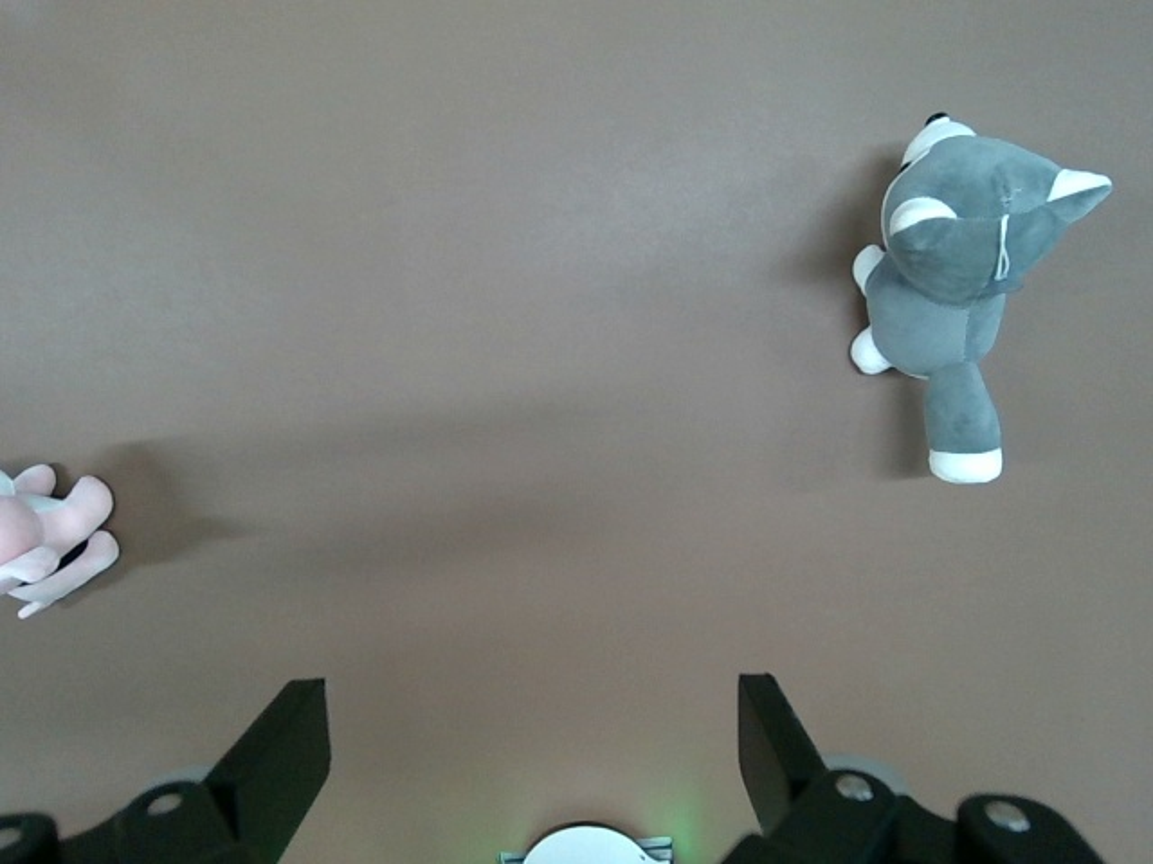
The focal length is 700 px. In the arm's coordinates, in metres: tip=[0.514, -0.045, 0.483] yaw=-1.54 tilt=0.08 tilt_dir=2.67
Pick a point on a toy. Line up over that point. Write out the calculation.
Toy: at (979, 207)
Where the gripper would land: (583, 403)
Error right in the image: about 0.265 m
Error up in the image: about 0.148 m
Image right, in the arm's axes = (cos(yaw), sin(yaw)) = (cos(-1.54), sin(-1.54)) = (0.031, -1.000)
Image up, in the arm's axes = (-sin(yaw), cos(yaw)) = (1.000, 0.031)
Move = error right * image right + error up * image up = 0.265 * (0.031, -1.000) + 0.148 * (1.000, 0.031) = (0.156, -0.260) m
Goal = tip + move = (0.514, -0.045) + (0.156, -0.260) = (0.670, -0.305) m
Distance to move = sqrt(0.156^2 + (-0.260)^2) = 0.303 m
Lined up before the move (within 0.02 m)? 0.303 >= 0.02, so no
